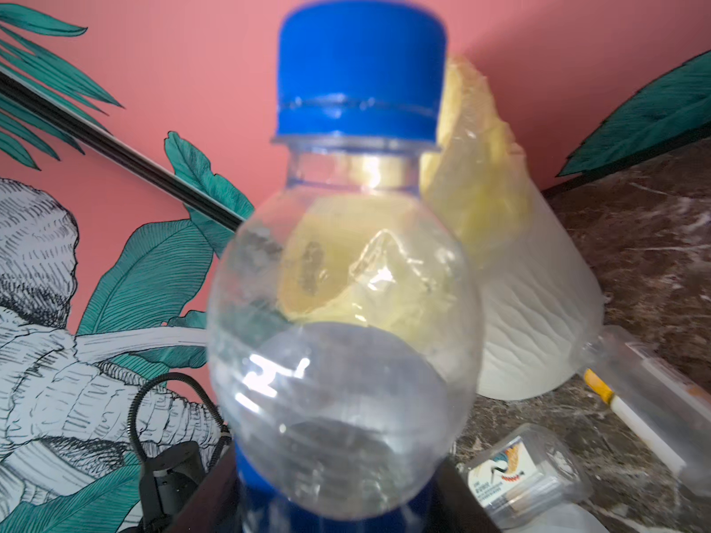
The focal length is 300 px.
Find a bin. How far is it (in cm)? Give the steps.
Location: (544, 322)
Opposite edges: (460, 56), (553, 388)
Size in the image = sqrt((553 - 460)^2 + (388 - 56)^2) = 345 px
Physical size ≈ 32.6 cm
Distance from the camera = focal length * physical size / size in the image = 300 * 32.6 / 345 = 28.3 cm
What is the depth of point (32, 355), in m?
0.57
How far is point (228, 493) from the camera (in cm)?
7.0
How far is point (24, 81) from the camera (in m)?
0.64
